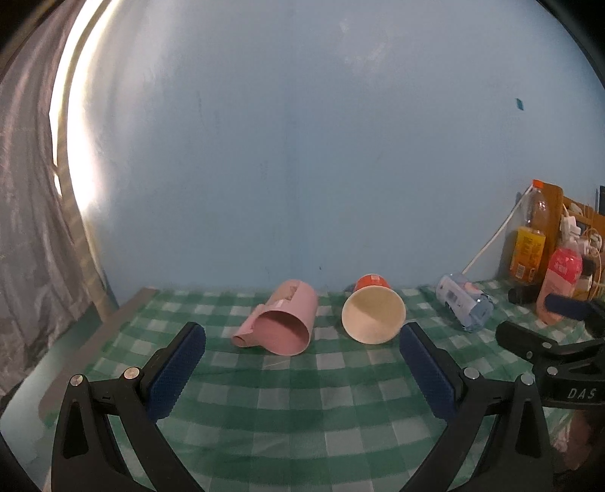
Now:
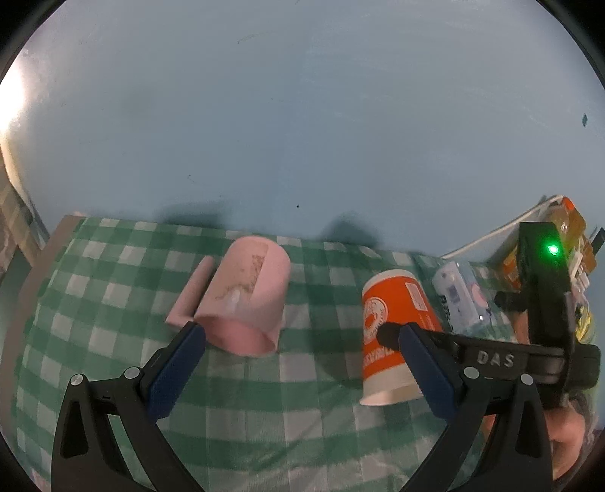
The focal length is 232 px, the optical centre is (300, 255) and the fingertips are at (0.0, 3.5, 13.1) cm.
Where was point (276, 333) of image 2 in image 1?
[309, 335]
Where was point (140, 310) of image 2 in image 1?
[212, 336]
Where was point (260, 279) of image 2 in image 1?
[296, 295]
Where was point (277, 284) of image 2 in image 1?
[308, 299]
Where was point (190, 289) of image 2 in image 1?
[247, 321]
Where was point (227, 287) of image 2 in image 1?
[276, 299]
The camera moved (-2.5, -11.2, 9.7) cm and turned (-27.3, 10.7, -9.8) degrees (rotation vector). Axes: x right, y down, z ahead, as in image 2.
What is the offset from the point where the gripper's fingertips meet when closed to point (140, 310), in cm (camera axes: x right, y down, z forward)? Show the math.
In image 1: (212, 336)
Lens distortion: significant, but it mostly cancels in the depth
With the camera's turn undone = (212, 336) rotated by (27.3, -10.7, 9.8) degrees = (158, 204)
Shift in y = 204 - 310 = -106 px
Pixels from centre = 204 - 255 = -51 px
Depth = (focal length * move down - pixels from centre * move ahead) / shift = (232 * (-11.2) - (-51) * 9.7) / (-106) = (-2598.4 - (-494.7)) / (-106) = -2103.7 / (-106) = 19.8 cm
Right of the camera ~ -17.0 cm
Down from the camera ~ 5.8 cm
From the fingertips = (right, down, depth) - fingertips = (-17.0, 5.8, 19.8) - (0.0, 3.5, 13.1) = (-17.0, 2.3, 6.7) cm
Between the fingers? no
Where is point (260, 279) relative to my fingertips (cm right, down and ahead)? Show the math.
In image 1: (296, 295)
Lens distortion: small
With the camera's turn undone = (296, 295) rotated by (27.3, -10.7, 9.8) degrees = (253, 176)
Shift in y = 176 - 279 = -103 px
Pixels from centre = 176 - 255 = -79 px
Depth = (focal length * move down - pixels from centre * move ahead) / shift = (232 * (-11.2) - (-79) * 9.7) / (-103) = (-2598.4 - (-766.3)) / (-103) = -1832.1 / (-103) = 17.8 cm
Right of the camera = (x - centre x) * depth / focal length = (260 - 300) * 17.8 / 232 = -3.1 cm
Down from the camera = (y - centre y) * depth / focal length = (279 - 255) * 17.8 / 232 = 1.8 cm
From the fingertips = (right, down, depth) - fingertips = (-3.1, 1.8, 17.8) - (0.0, 3.5, 13.1) = (-3.1, -1.7, 4.7) cm
Between the fingers? no
